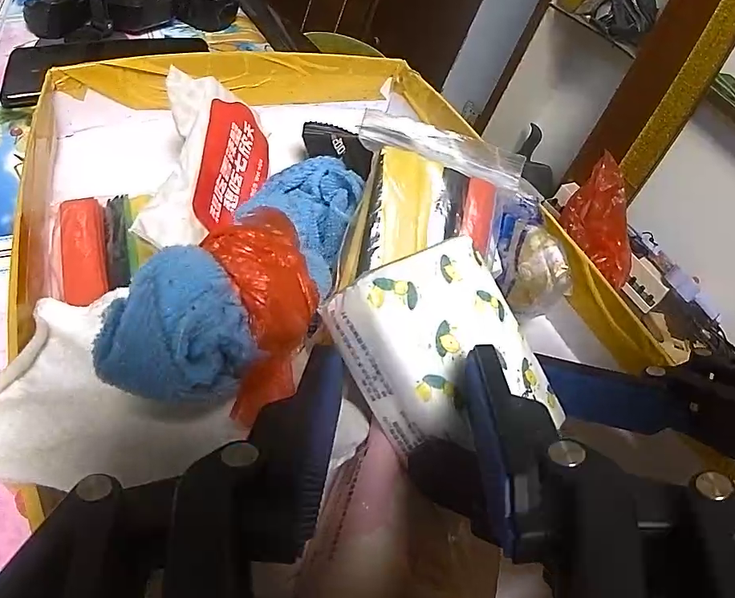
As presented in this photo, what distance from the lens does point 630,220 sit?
1.131 meters

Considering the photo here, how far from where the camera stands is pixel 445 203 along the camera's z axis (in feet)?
0.570

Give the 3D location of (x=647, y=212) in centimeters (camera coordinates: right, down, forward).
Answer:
(70.6, -20.2, 108.7)

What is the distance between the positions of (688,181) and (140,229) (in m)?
1.200

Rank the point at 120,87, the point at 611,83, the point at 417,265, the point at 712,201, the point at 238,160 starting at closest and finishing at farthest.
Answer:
the point at 417,265 → the point at 238,160 → the point at 120,87 → the point at 712,201 → the point at 611,83

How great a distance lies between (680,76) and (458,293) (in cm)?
110.2

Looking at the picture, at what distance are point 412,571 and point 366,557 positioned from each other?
0.012 meters

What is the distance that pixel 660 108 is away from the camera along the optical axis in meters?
0.927

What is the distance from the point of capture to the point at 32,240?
0.161m

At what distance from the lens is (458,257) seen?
144 millimetres

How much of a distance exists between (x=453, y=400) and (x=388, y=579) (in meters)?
0.050

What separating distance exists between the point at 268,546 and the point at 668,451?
7.20 inches

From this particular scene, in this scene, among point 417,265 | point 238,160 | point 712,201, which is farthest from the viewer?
point 712,201

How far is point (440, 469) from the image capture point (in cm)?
11.7

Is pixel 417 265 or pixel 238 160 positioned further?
pixel 238 160

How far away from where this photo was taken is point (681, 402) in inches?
5.16

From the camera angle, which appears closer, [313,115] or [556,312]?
[556,312]

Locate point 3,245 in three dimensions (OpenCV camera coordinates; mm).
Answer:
(-171, -18, 184)

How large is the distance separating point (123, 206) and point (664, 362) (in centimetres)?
24.9

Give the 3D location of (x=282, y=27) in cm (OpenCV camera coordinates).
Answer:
(-8.9, -26.3, 42.8)

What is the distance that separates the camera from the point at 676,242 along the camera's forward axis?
105.2cm

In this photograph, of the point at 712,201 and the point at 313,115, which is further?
the point at 712,201

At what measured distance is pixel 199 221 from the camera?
175 millimetres
